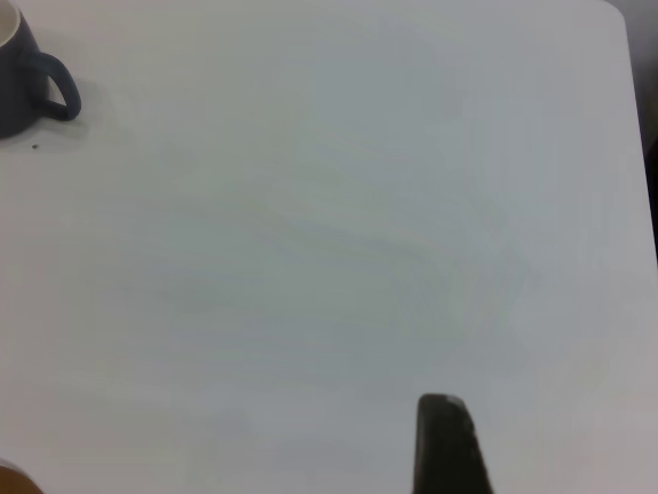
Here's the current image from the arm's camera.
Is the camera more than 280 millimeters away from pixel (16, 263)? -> Yes
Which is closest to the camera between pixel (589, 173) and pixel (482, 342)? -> Pixel (482, 342)
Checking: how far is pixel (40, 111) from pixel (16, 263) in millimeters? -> 136 millimeters
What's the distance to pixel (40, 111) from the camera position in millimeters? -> 568 millimeters
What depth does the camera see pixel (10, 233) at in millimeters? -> 520 millimeters
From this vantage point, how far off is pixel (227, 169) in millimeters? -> 576 millimeters
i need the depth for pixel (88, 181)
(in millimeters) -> 552 millimeters
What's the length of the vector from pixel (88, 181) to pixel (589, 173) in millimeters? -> 425 millimeters
